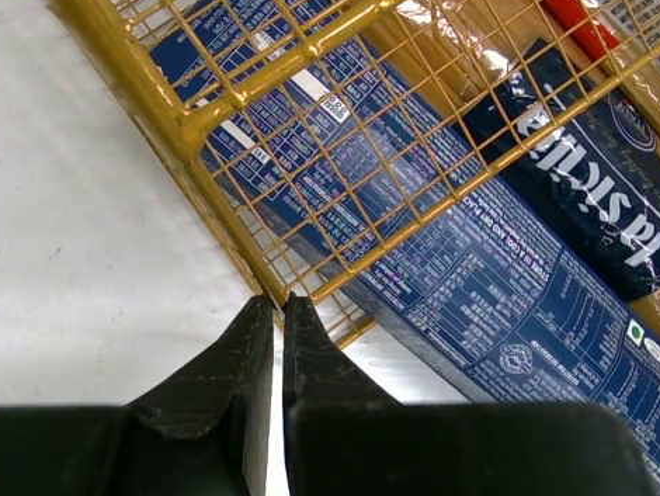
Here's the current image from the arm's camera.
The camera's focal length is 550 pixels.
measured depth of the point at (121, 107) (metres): 0.220
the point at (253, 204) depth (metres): 0.191
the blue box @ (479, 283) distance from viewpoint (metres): 0.195
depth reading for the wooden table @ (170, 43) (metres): not in view
